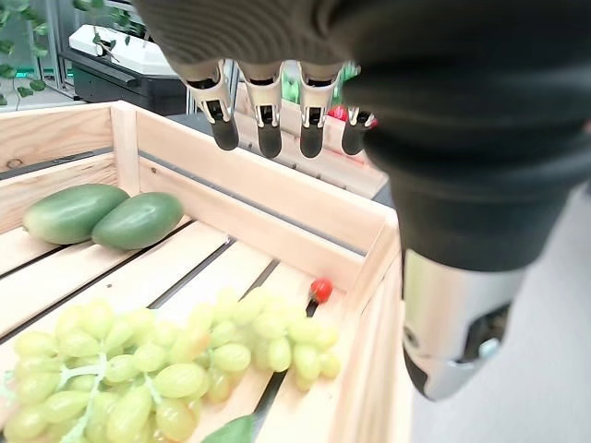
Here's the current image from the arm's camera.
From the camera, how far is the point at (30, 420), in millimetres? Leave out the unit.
174
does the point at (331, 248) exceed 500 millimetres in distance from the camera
No
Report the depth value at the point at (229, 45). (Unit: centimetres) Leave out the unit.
8
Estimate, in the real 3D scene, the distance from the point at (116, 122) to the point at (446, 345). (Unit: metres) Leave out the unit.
0.43
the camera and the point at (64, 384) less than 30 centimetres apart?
Yes
